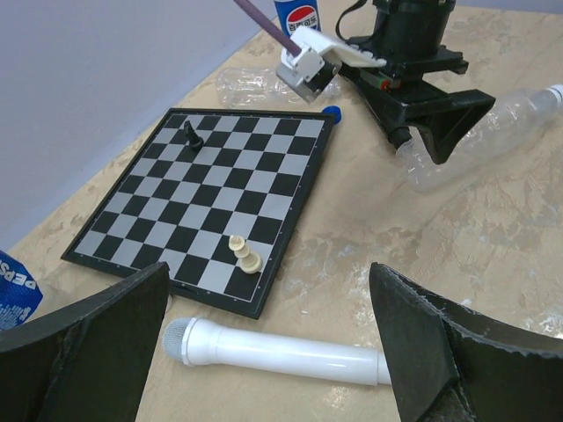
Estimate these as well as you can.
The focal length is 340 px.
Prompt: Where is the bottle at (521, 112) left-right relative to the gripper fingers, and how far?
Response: 27.9 centimetres to the right

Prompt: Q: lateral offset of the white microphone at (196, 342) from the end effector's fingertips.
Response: 7.9 centimetres to the left

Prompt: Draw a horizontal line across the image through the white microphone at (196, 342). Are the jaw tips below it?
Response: no

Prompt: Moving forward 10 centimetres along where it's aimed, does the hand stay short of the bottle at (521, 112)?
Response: yes

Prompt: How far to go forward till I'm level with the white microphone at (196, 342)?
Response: 4.8 centimetres

